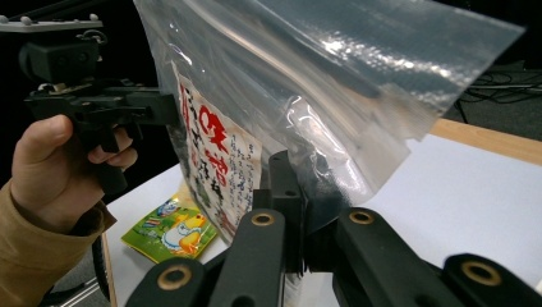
> How far does pixel x=504, y=142 lie from the point of view of this shot? Round it.
Around 0.40 metres
> Could you figure out which of pixel x=344, y=174 and the green-yellow packet located at x=169, y=232 is farther away?
The green-yellow packet located at x=169, y=232
> Distance between pixel x=344, y=174 and the green-yellow packet located at x=169, y=232 please
Round it.
Around 0.37 metres
